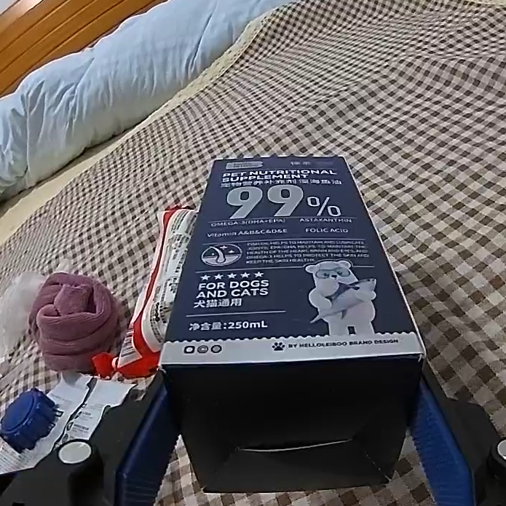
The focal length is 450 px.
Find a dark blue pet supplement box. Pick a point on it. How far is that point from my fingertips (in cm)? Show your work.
Where the fingertips would meet: pixel (299, 374), depth ≈ 12.9 cm
Dark blue pet supplement box: pixel (292, 352), depth ≈ 10.5 cm
Ahead = object depth − fingertip depth = 10.5 − 12.9 = -2.4 cm
Right of the fingertips ≈ -0.2 cm
Down from the fingertips ≈ -1.2 cm
Straight-line distance = √(ahead² + right² + down²) = √((-2.4)² + (-0.2)² + (-1.2)²) = 2.7 cm
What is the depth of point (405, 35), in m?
0.52
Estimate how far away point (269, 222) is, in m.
0.16
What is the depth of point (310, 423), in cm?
11.2
